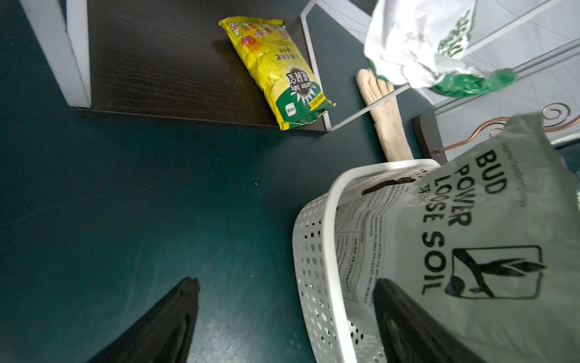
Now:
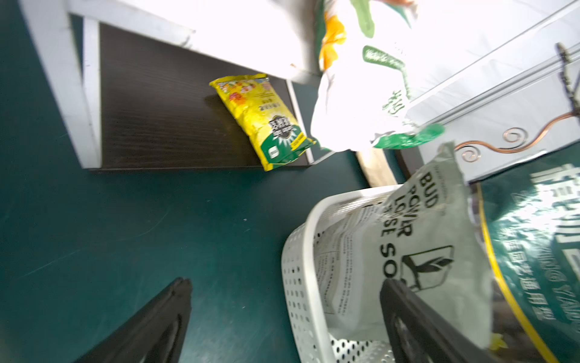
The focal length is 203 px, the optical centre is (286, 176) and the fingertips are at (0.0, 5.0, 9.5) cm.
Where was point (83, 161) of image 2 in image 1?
[69, 97]
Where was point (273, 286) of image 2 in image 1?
[283, 258]
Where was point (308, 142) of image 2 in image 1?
[327, 104]
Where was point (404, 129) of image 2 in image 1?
[469, 70]
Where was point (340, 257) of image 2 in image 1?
[365, 239]
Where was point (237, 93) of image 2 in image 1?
[251, 37]
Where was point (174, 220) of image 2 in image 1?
[177, 178]
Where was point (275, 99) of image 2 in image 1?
[294, 50]
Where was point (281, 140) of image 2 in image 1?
[299, 97]
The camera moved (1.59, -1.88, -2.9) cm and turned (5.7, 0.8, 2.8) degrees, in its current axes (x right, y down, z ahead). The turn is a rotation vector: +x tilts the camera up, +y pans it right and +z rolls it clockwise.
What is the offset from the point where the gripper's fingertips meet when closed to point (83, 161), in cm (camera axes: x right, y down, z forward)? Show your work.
Match in image 1: (69, 97)
Lens distortion: small, but non-square pixels can throw off triangulation
Depth by eye ≈ 17.0 cm
Right of the camera = (x - centre x) × depth / focal length = (83 - 286) × 17.0 / 203 = -17.0 cm
Down from the camera = (y - centre y) × depth / focal length = (161 - 176) × 17.0 / 203 = -1.3 cm
Offset = (right, down, depth) - fingertips = (-17.0, -1.3, 17.0) - (0.0, 5.0, 9.5) = (-17.0, -6.3, 7.5) cm
Between the fingers? no
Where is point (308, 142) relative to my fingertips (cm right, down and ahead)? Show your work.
Match in image 1: (327, 104)
Lens distortion: small, but non-square pixels can throw off triangulation
Depth by eye ≈ 32.6 cm
Right of the camera ≈ 3.4 cm
Down from the camera ≈ -5.1 cm
Offset = (right, down, depth) - fingertips = (3.4, -5.1, 32.6) - (0.0, 5.0, 9.5) = (3.4, -10.1, 23.1) cm
Between the fingers? no
